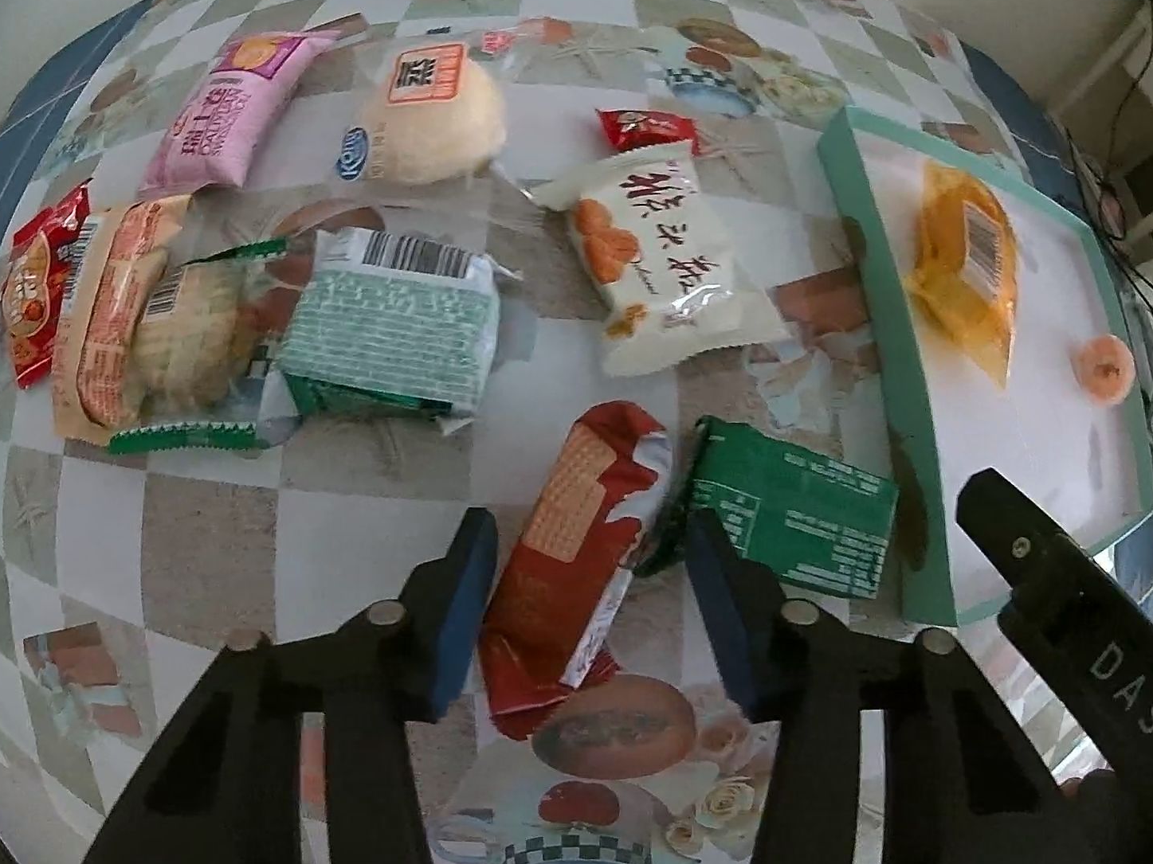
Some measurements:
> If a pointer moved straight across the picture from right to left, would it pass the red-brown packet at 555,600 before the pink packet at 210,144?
Yes
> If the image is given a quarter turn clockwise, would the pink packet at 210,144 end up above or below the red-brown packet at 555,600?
Above
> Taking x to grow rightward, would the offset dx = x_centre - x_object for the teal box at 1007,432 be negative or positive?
Negative
